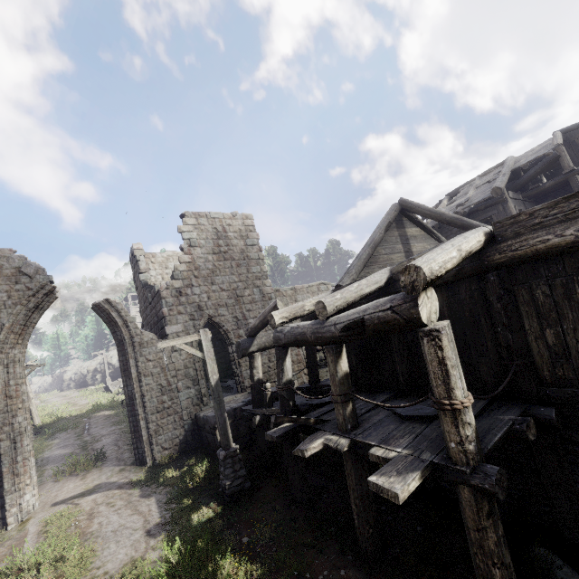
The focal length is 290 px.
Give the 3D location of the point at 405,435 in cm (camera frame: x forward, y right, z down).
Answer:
(486, 195, 245)

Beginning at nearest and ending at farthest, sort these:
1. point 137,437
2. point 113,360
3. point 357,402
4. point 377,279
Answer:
point 377,279, point 357,402, point 137,437, point 113,360

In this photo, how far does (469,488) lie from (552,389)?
2.34 meters

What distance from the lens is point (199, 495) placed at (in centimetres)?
843

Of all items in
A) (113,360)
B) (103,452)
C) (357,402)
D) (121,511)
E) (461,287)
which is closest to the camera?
(461,287)

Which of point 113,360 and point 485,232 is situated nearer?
point 485,232

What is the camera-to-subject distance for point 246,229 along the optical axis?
16.9m

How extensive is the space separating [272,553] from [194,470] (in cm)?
532

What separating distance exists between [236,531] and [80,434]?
51.2 feet

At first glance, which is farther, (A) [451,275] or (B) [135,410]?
(B) [135,410]

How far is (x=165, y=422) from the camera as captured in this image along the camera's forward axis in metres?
12.0

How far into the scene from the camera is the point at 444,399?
3818 millimetres

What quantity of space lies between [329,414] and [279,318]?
104 inches

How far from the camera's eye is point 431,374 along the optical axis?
3951 millimetres

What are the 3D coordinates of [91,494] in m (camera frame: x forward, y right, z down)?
(9.80, -6.69, 6.93)

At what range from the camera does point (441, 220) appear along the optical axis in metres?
11.4

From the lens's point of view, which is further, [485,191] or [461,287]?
[485,191]

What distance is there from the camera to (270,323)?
311 inches

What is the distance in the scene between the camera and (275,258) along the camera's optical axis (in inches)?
2165

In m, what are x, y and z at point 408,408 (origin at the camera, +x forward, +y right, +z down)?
(5.73, 2.36, 2.36)

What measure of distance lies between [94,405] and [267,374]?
56.5ft

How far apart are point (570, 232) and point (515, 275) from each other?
0.95 meters

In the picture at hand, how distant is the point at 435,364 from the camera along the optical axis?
3.88 meters
